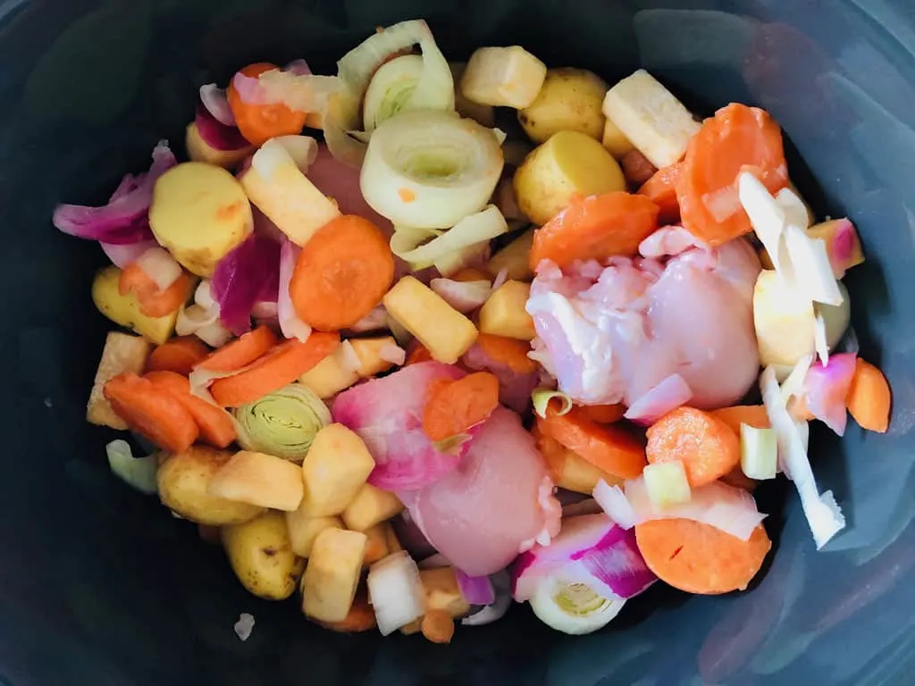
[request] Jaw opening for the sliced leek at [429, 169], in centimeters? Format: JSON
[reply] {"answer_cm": 4.7}
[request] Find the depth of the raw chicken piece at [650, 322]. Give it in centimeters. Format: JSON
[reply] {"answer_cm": 47.4}
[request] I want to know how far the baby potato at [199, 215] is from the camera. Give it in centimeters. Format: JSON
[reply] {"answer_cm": 47.6}
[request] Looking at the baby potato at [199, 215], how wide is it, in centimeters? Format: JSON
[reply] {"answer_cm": 3.4}
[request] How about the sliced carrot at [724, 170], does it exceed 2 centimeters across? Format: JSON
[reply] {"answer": true}
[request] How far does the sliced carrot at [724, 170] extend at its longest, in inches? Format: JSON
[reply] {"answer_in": 1.8}
